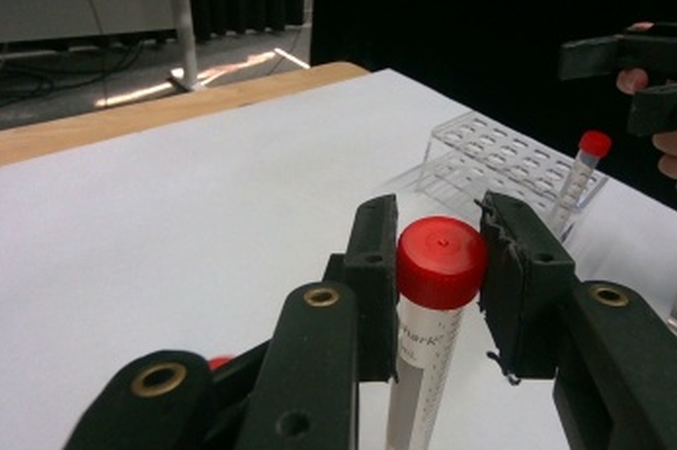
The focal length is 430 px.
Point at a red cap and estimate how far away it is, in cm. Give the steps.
Pixel: (441, 246)
Opposite edges: (441, 217), (441, 308)
Span in the image = 308 - 217 = 91 px
True span ≈ 2.0 cm
Distance = focal length × true span / span in the image = 430 × 2.0 / 91 = 9.5 cm
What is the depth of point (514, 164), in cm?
38.7
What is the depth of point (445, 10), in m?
1.213
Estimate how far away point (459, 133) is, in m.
0.414
